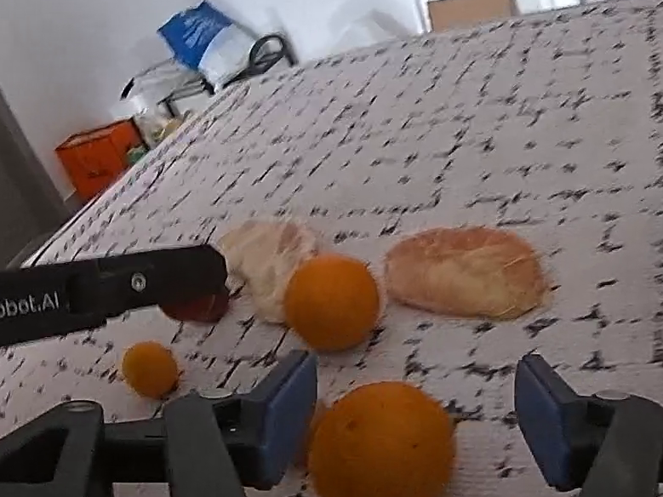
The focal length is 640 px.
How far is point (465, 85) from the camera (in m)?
0.41
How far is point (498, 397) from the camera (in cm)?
19.9
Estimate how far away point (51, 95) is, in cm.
242.6
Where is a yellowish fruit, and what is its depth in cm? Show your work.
Pixel: (330, 295)
Opposite edges: (332, 254), (332, 351)
Span in the image = 351 - 254 = 97 px
Actual span ~ 3.7 cm
Distance from the camera = focal length * actual span / span in the image = 640 * 3.7 / 97 = 24.4 cm
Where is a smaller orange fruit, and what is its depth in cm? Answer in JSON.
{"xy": [150, 368], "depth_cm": 24.7}
